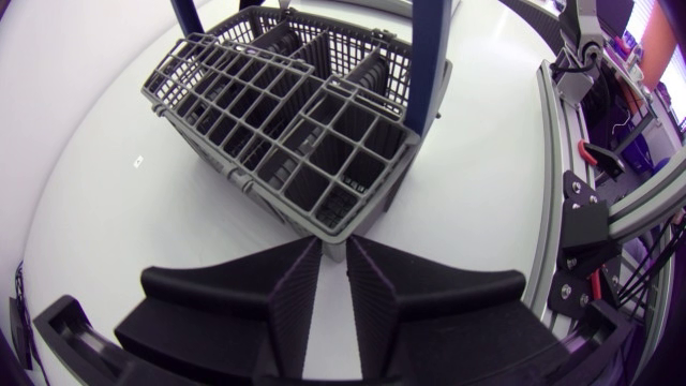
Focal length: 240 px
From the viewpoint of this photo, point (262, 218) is 226 millimeters away.
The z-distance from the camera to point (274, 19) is 210 millimeters.
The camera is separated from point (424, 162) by 245 millimeters.
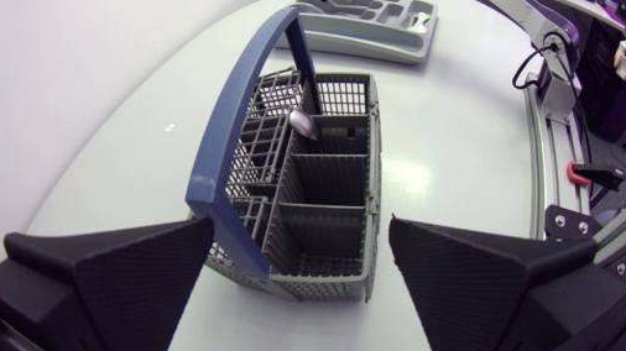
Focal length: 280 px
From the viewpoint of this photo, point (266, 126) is 268 millimeters away.
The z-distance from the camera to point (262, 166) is 249 millimeters.
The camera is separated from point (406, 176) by 346 millimeters.
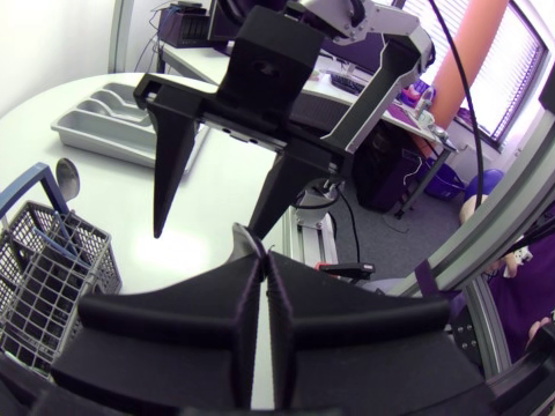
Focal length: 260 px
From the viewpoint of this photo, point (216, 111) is 156 millimeters away.
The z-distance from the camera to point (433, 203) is 2359 millimeters.
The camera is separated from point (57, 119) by 418 millimeters.
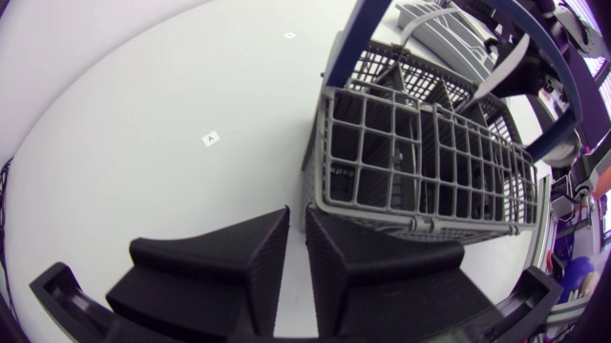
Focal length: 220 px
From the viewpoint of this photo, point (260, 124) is 377 millimeters away.
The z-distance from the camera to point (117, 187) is 302 millimeters.
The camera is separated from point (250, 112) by 386 millimeters.
